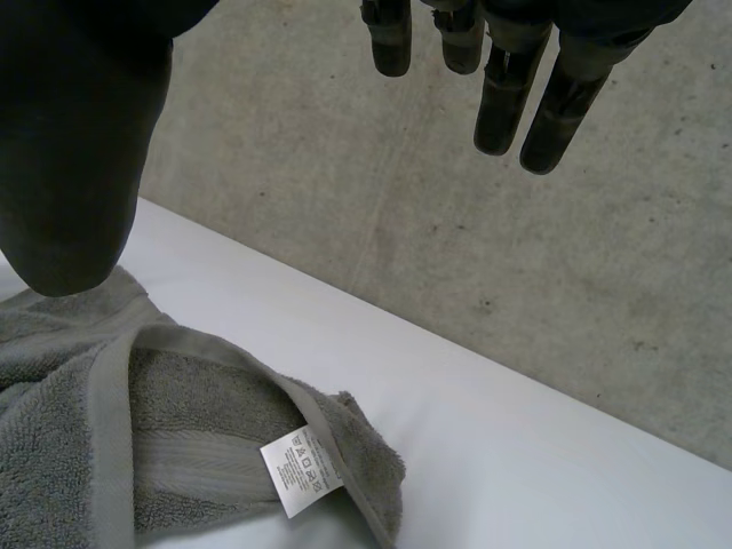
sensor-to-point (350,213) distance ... 731 millimetres.
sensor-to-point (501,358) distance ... 669 millimetres.
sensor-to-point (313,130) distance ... 734 millimetres.
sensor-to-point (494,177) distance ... 634 millimetres.
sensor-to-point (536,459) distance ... 457 millimetres.
